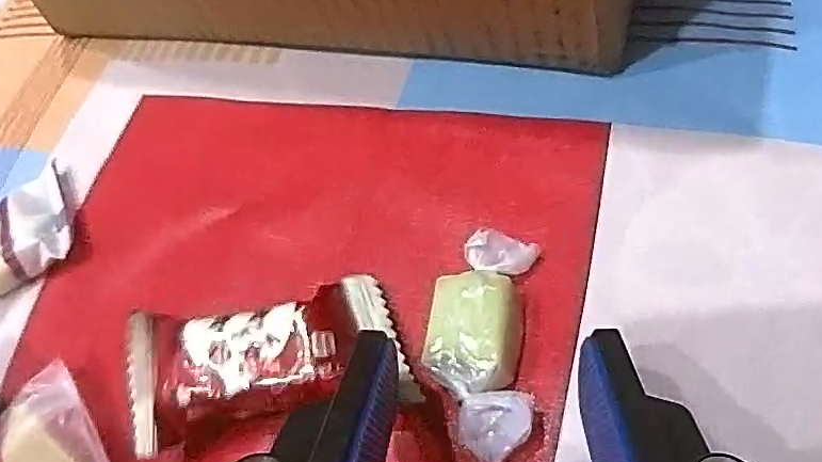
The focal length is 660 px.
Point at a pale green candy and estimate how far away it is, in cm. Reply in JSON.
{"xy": [474, 309], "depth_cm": 13.5}
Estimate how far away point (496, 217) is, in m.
0.158
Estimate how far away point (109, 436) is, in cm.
13.7
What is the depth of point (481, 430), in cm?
12.3
